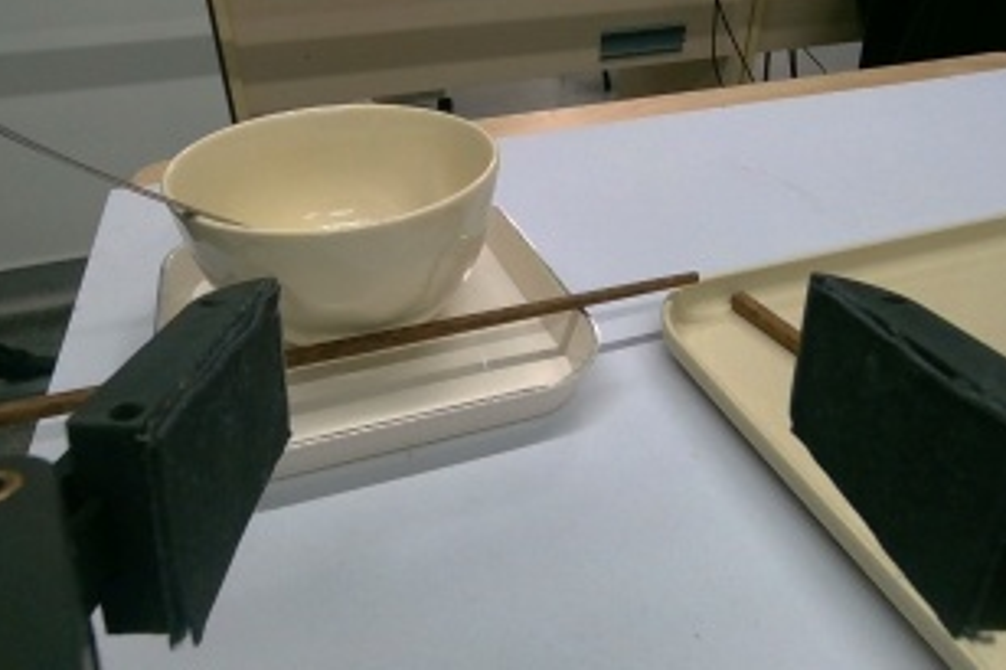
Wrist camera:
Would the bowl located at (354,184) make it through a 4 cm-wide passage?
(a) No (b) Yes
a
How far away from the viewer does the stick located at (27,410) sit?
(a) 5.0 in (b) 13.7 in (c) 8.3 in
c
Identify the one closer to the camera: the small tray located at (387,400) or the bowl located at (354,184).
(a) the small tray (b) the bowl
a
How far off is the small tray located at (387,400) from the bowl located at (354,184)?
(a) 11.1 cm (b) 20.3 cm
a
